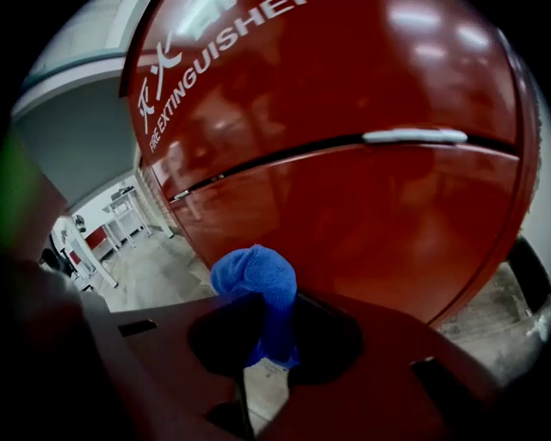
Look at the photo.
From this vantage point, how far off is the box at (362, 197)?
A) 0.062 m B) 0.042 m
Answer: B)
Could you estimate how far point (376, 116) is from the camera?
A) 0.028 m B) 0.013 m
Answer: A)
Is point (367, 218) nearer the camera than the blue cloth at (259, 276) is?
A) Yes B) No
Answer: A)
the depth at point (180, 283)?
A) 1.500 m B) 0.840 m C) 0.470 m
Answer: C)
What is the distance between the camera and point (374, 220)?
A) 0.126 m B) 0.044 m C) 0.075 m D) 0.213 m
Answer: B)
Depth reading at point (367, 232)?
A) 0.048 m B) 0.022 m C) 0.072 m D) 0.032 m
Answer: A)
What is the depth value of point (221, 273)?
A) 0.056 m B) 0.106 m
Answer: B)
